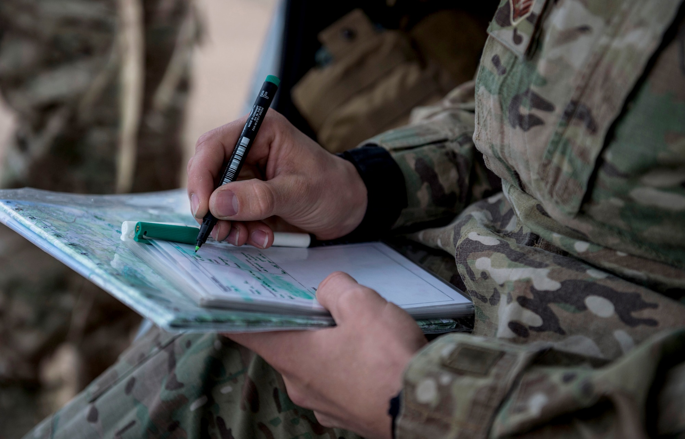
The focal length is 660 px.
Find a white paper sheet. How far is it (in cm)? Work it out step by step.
Location: (304, 276)
Opposite edges: (148, 256), (468, 300)
Span in pixels = √((468 - 148)² + (300 - 256)²) = 323 px
True span ≈ 18.4 cm
Distance from the camera = focal length · true span / span in pixels = 660 · 18.4 / 323 = 37.6 cm
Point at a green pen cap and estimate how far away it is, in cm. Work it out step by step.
Location: (164, 233)
Opposite edges: (135, 230), (196, 234)
Span in pixels = √((196 - 135)² + (234 - 230)²) = 61 px
True span ≈ 3.5 cm
Distance from the camera = focal length · true span / span in pixels = 660 · 3.5 / 61 = 37.9 cm
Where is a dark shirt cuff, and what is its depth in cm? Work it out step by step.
Location: (376, 191)
Opposite edges: (376, 239), (377, 146)
Span in pixels = √((377 - 376)² + (239 - 146)²) = 93 px
True span ≈ 6.5 cm
Distance from the camera = focal length · true span / span in pixels = 660 · 6.5 / 93 = 46.1 cm
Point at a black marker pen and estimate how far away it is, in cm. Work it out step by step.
Location: (241, 148)
Opposite edges: (195, 251), (274, 76)
Span in pixels = √((274 - 195)² + (251 - 76)²) = 192 px
True span ≈ 11.8 cm
Distance from the camera = focal length · true span / span in pixels = 660 · 11.8 / 192 = 40.6 cm
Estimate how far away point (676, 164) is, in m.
0.29
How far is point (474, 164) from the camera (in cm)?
49.2
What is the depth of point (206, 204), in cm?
38.6
